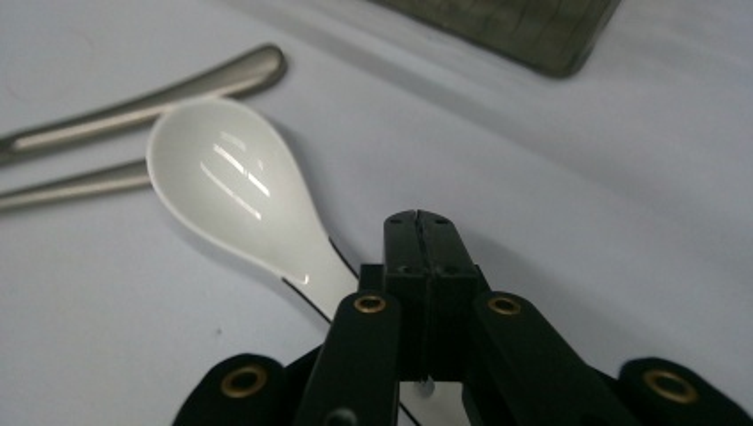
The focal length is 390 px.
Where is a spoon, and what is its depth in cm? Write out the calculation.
Position in the image: (228, 183)
Edge pixels: (227, 249), (290, 155)
Apparent span = √((290 - 227)² + (249 - 155)²) = 113 px
Actual span ≈ 3.9 cm
Depth = focal length · actual span / apparent span = 390 · 3.9 / 113 = 13.5 cm
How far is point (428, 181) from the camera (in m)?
0.132
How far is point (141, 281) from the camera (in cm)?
12.9
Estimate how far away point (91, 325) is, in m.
0.126
